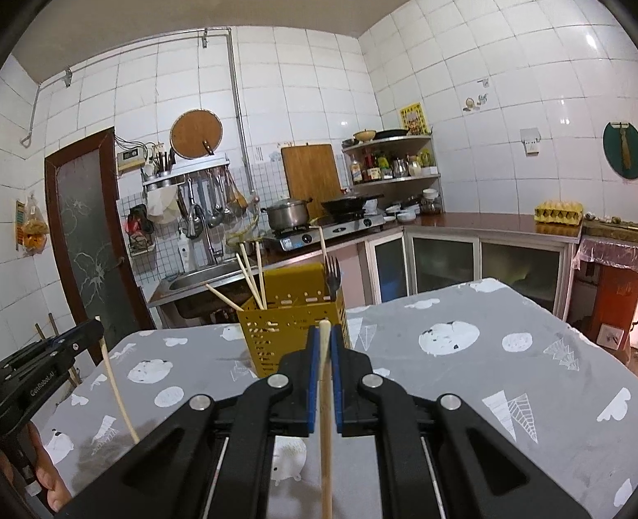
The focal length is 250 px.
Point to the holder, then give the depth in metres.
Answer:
(290, 332), 0.348 metres

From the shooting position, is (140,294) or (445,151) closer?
(140,294)

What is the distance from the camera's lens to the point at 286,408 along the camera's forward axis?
0.064 m

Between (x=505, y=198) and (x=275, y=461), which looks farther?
(x=505, y=198)

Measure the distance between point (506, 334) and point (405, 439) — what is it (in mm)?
425

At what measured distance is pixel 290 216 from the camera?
4.635ft

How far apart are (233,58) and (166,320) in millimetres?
1884

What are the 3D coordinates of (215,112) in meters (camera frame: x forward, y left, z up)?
(1.459, 0.731, 1.035)

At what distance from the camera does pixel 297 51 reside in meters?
1.655

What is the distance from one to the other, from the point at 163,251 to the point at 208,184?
523 mm

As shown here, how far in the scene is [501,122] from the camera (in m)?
1.170

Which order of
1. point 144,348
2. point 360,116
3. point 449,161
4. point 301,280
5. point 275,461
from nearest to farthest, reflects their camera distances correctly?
point 275,461
point 301,280
point 144,348
point 449,161
point 360,116

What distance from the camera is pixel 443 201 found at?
1840mm

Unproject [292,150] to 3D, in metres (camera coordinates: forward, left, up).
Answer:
(1.748, 0.196, 0.802)

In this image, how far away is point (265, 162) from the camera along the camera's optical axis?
1.684 metres

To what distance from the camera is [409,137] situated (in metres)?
1.688

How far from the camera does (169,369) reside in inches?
16.73

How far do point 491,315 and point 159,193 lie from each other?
5.278ft
